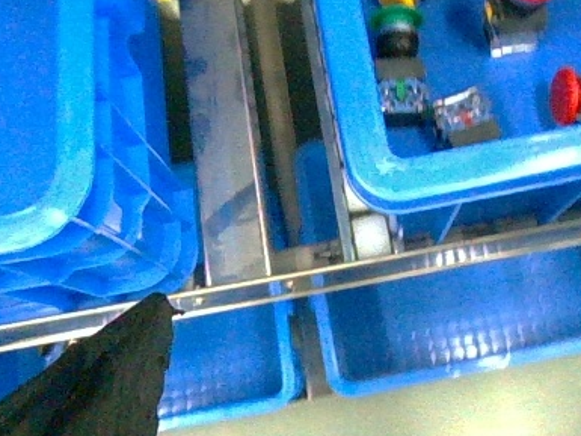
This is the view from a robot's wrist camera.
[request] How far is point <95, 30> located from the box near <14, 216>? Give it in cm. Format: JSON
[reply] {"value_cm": 8.0}
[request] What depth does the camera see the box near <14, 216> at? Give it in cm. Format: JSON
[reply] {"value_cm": 21.5}
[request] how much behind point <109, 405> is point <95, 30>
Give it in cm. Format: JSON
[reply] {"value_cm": 16.0}
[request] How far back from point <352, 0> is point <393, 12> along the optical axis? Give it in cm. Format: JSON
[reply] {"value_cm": 13.7}
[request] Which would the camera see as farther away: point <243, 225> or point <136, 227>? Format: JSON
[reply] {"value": "point <243, 225>"}
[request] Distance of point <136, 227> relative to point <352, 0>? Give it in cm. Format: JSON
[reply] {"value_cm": 13.0}
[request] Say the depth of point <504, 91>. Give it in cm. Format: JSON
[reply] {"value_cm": 37.6}
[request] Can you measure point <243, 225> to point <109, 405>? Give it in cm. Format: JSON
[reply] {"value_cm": 25.7}
